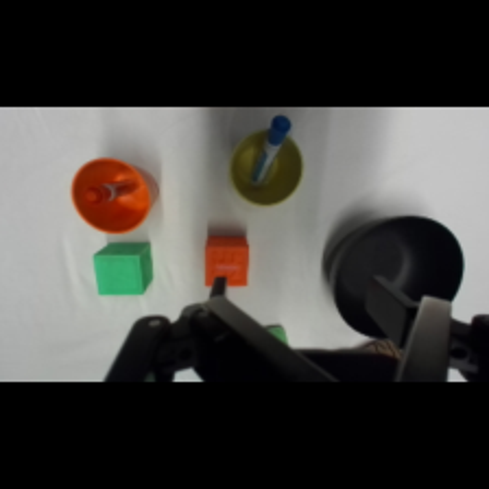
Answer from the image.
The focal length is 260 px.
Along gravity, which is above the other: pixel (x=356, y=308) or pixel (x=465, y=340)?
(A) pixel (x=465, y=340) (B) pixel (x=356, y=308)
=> A
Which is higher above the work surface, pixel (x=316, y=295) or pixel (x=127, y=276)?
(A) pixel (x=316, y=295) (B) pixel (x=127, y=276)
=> B
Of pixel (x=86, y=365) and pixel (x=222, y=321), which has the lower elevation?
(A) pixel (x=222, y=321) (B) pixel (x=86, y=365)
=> B
